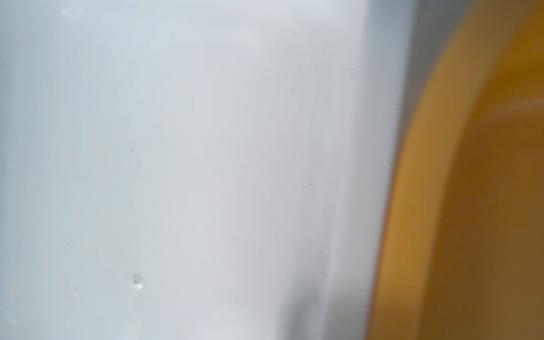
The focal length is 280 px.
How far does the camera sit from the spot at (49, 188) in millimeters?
Close to 133 millimeters.
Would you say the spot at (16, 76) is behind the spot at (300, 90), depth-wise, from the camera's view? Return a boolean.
True
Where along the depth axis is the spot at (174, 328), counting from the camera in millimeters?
It's 115 millimeters away.
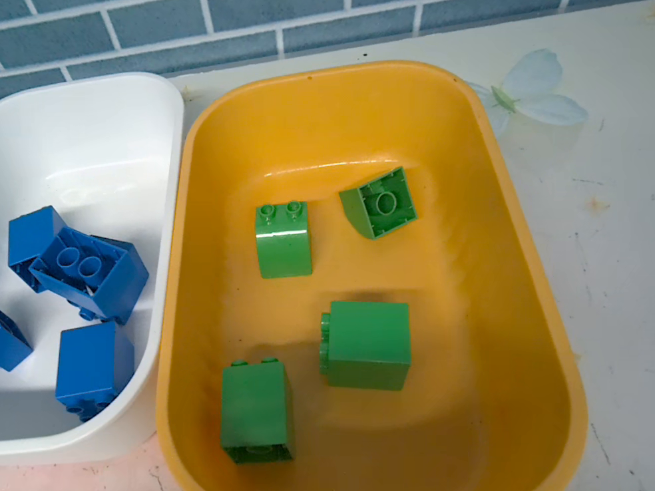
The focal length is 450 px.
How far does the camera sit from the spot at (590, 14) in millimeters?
Close to 440 millimeters.
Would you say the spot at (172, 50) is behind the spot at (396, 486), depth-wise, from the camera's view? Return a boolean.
True
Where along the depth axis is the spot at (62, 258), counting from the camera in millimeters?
It's 238 millimeters away.
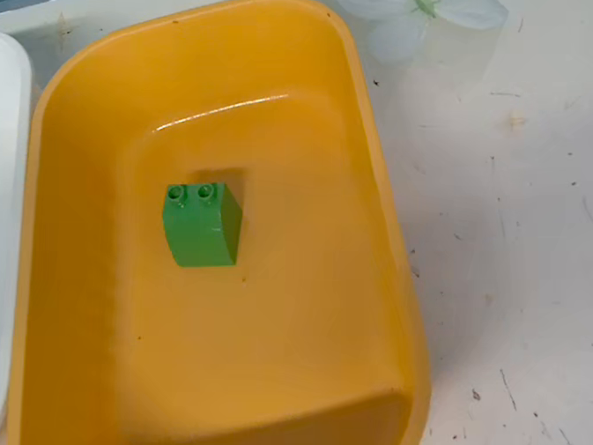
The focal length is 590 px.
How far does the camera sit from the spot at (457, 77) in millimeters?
Close to 355 millimeters.
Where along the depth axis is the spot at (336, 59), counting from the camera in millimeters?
It's 319 millimeters away.
